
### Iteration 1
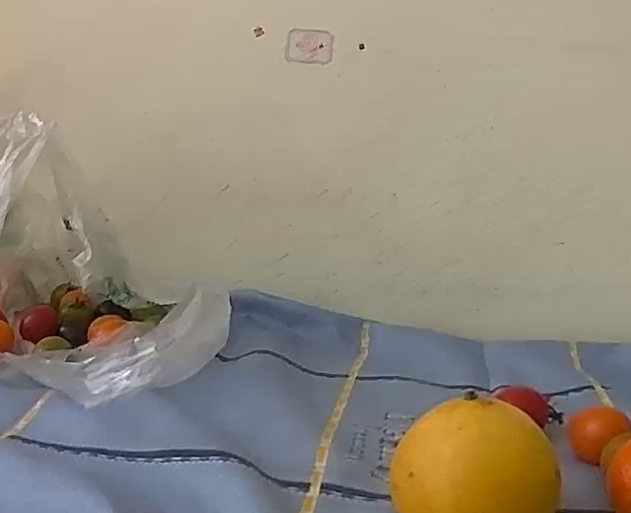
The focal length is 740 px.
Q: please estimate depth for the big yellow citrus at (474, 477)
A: I'd say 23.9 centimetres.

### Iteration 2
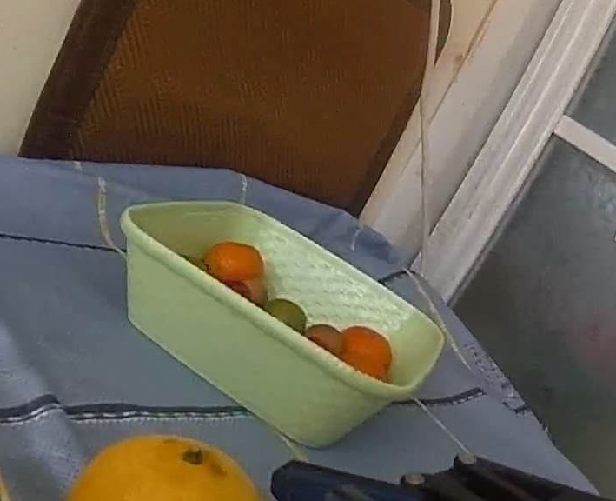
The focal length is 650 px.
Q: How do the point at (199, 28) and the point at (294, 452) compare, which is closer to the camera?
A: The point at (294, 452) is the nearer one.
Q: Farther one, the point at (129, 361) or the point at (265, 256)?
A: The point at (265, 256).
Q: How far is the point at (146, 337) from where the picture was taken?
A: The depth is 33.5 centimetres.
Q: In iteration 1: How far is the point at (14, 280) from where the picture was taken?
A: It's roughly 55.1 centimetres from the lens.
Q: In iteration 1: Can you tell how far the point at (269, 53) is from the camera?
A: Somewhere near 55.0 centimetres.
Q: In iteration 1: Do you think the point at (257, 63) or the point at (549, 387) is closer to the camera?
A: The point at (549, 387) is nearer.
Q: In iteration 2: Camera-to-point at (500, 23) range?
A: Looks like 70.3 centimetres.
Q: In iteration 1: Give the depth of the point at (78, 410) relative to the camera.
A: 36.4 centimetres, roughly.
